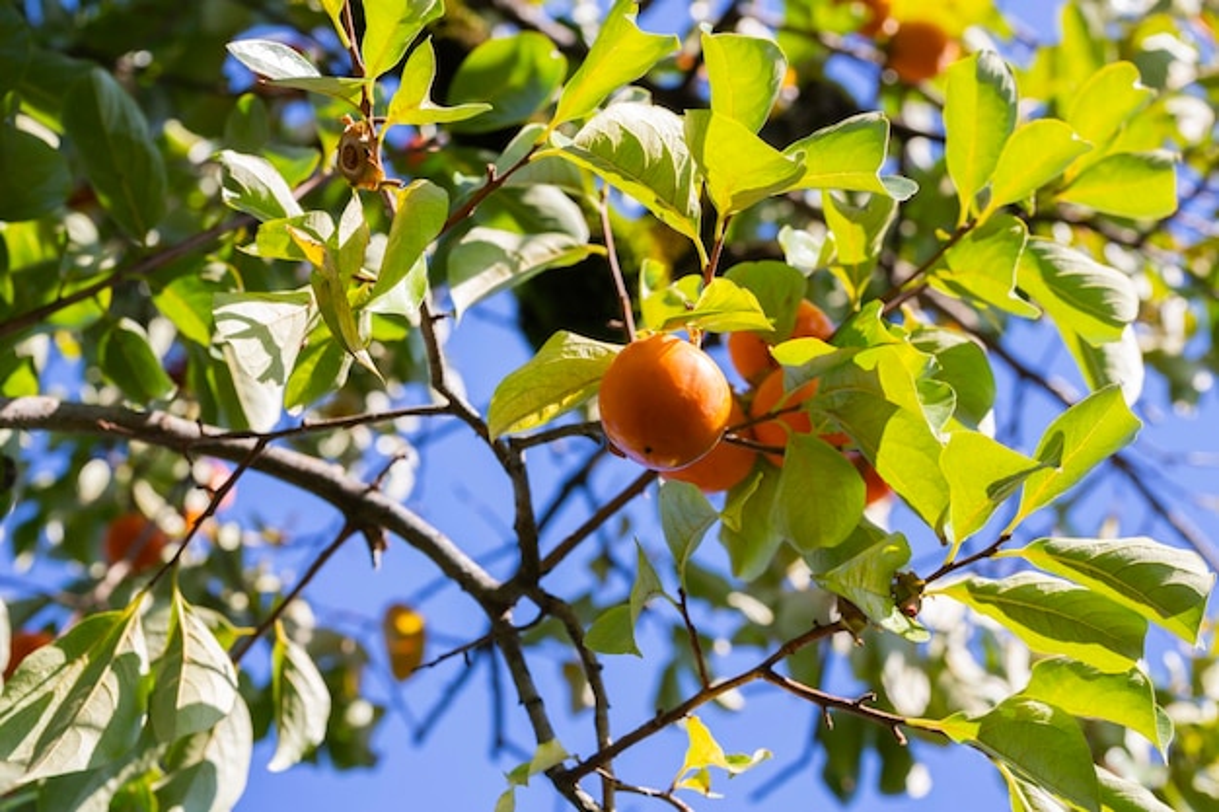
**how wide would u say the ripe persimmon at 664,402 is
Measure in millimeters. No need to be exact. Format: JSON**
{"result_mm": 63}

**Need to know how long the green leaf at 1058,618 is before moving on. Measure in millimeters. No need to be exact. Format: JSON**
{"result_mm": 99}

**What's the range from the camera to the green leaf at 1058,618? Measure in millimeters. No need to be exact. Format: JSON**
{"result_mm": 944}

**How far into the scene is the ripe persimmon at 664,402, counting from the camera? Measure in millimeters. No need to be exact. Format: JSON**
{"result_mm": 917}

